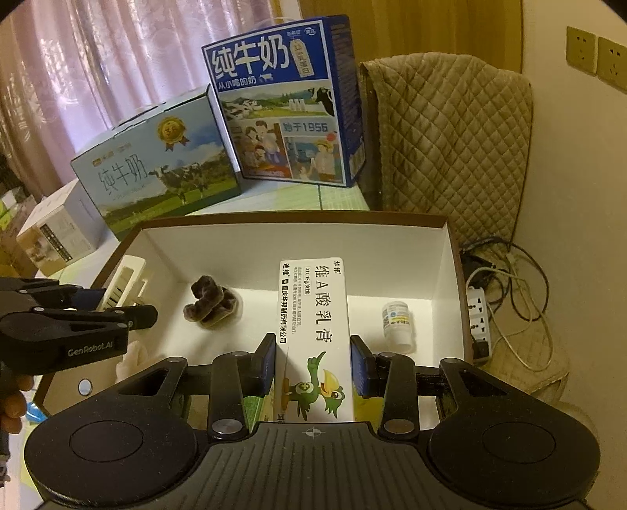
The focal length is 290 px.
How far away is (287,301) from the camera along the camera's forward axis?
146 millimetres

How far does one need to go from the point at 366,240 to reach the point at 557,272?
2.032ft

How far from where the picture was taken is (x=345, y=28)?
1.038 feet

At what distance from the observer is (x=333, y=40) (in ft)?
0.97

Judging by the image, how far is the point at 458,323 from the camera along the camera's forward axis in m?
0.18

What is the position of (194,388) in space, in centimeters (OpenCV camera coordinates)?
(-3.7, 3.7, 8.3)

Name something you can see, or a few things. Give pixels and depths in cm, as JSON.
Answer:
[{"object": "small white bottle", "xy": [398, 324], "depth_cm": 26.4}, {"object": "dark brown scrunchie", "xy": [212, 304], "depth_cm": 31.6}, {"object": "quilted chair", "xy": [447, 141], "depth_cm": 50.5}, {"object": "open box", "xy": [251, 251], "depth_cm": 30.4}]

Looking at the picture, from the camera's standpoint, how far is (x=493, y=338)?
0.57 metres

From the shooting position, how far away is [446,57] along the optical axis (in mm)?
404

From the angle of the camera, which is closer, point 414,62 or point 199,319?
point 199,319

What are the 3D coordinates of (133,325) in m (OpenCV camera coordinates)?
(-0.134, 0.040, 0.188)

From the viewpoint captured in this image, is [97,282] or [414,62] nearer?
[97,282]

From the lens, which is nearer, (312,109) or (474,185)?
(312,109)

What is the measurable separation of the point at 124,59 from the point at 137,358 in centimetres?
139.6

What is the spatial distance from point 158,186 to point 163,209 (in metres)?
0.05

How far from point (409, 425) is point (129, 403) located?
0.07 m

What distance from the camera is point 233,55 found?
0.35 meters

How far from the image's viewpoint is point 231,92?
407 millimetres
